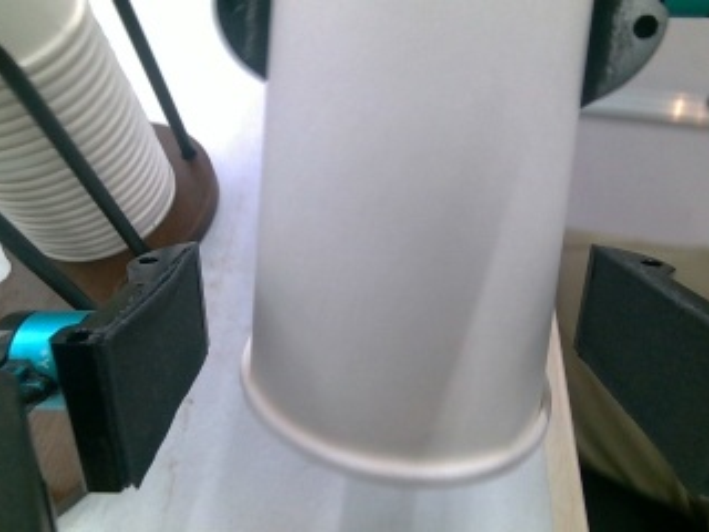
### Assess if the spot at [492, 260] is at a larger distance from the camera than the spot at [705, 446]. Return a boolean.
true

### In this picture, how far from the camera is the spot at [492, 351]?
0.099 metres

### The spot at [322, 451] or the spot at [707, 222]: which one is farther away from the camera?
the spot at [707, 222]

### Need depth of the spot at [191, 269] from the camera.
0.097 metres

